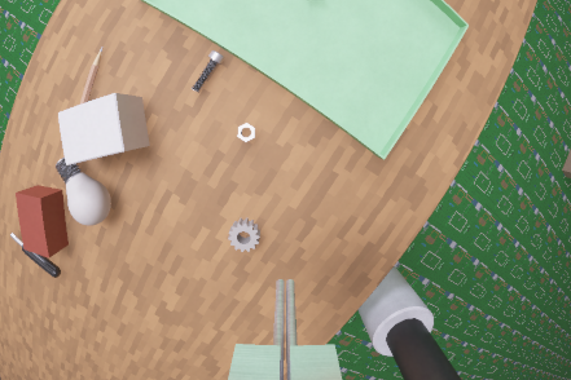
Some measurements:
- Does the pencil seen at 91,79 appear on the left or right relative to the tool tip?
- Left
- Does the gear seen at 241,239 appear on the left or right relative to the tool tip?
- Left
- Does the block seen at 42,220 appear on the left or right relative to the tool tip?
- Left
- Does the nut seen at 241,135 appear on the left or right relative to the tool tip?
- Left
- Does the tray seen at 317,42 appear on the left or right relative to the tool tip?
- Right
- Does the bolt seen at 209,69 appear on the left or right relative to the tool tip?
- Left
